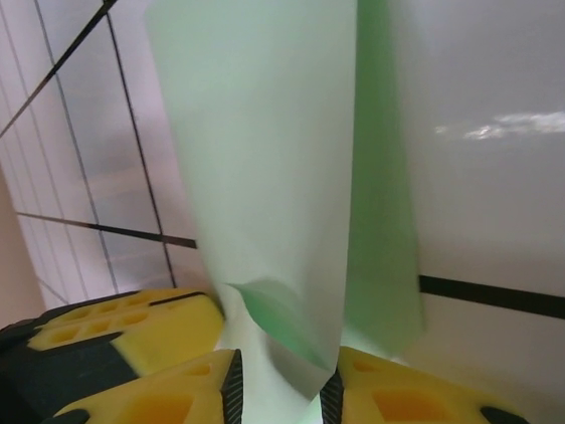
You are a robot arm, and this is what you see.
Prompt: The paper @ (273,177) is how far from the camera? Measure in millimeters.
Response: ~112 mm

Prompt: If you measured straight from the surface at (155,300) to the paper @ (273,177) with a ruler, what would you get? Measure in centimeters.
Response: ~7.9 cm

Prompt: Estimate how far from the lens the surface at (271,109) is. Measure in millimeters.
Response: ~105 mm

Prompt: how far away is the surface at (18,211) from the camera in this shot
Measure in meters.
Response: ~0.547 m

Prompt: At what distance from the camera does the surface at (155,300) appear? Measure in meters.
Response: ~0.155 m

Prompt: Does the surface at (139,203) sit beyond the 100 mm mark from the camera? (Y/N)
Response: Y

